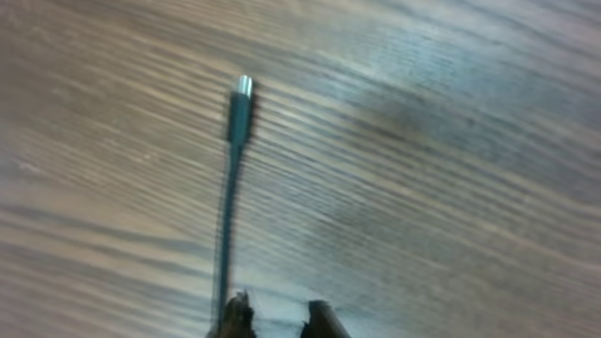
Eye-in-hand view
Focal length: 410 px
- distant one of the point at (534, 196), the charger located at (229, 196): the charger located at (229, 196)
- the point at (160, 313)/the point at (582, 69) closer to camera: the point at (582, 69)
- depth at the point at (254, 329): 17.9 cm
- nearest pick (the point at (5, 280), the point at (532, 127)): the point at (532, 127)
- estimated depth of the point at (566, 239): 15.0 cm
